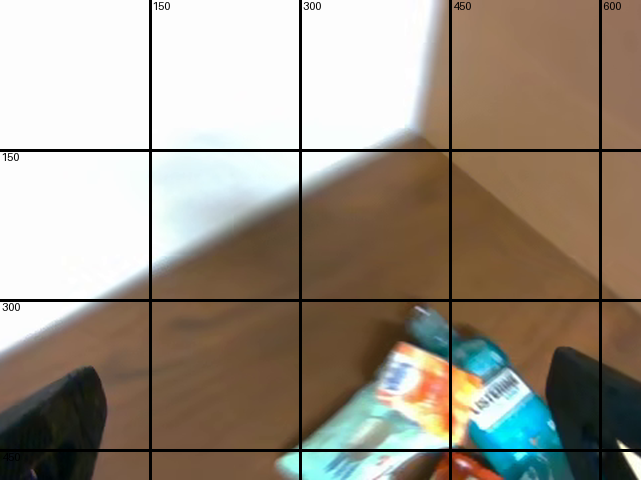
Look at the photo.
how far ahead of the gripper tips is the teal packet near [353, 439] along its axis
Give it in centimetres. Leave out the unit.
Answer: 18.4
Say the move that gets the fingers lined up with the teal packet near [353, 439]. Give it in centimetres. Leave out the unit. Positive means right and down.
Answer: +3.0, +22.8
